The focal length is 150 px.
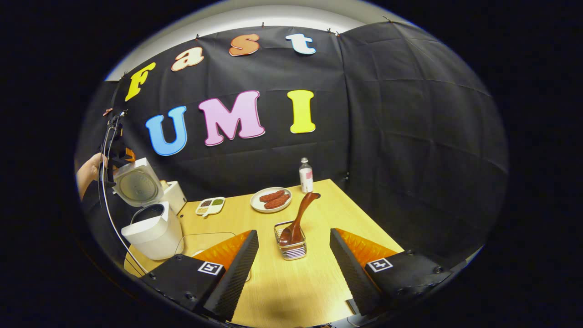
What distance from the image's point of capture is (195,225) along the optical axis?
1.647ft

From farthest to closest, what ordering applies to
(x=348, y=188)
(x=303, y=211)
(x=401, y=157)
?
(x=348, y=188) > (x=401, y=157) > (x=303, y=211)

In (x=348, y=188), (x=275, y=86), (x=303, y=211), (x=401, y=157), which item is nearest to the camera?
(x=303, y=211)

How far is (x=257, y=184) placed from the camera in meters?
0.893

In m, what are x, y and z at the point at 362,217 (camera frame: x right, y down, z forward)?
(0.260, 0.209, 0.473)

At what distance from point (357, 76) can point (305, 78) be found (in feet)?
1.311

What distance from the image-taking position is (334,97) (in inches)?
34.75

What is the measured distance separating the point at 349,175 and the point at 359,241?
1031 millimetres

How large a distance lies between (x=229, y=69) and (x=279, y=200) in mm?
894

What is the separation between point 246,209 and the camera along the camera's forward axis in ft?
2.047

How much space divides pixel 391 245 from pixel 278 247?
35.1 centimetres

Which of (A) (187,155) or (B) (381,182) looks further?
(B) (381,182)

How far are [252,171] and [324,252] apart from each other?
66.0 cm

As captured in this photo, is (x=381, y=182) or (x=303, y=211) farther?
(x=381, y=182)

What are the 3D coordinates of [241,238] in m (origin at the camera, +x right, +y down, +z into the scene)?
(-0.048, 0.074, 0.116)

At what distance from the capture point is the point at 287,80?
754mm

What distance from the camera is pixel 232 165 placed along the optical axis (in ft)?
2.675

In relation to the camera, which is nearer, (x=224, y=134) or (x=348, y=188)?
(x=224, y=134)

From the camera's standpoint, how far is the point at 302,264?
0.317 metres

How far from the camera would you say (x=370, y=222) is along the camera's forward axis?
1.413 ft

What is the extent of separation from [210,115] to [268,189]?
1.899 ft

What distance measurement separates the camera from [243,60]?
62.6 centimetres

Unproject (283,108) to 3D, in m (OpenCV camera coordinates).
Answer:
(-0.055, -0.399, 0.804)
